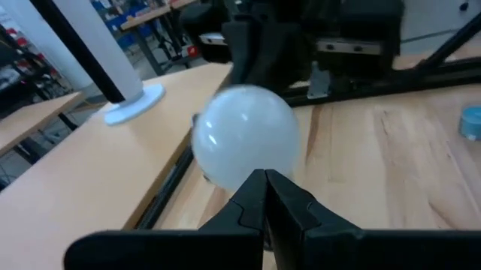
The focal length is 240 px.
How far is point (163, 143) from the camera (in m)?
0.74
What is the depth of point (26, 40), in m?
3.66
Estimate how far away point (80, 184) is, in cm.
73.6
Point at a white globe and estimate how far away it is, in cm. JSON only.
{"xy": [246, 127], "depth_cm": 11.9}
